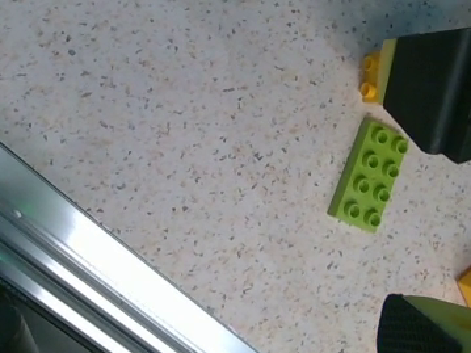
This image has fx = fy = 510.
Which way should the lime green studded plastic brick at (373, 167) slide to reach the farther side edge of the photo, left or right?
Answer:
left
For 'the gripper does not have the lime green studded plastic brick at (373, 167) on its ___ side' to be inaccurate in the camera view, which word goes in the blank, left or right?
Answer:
right
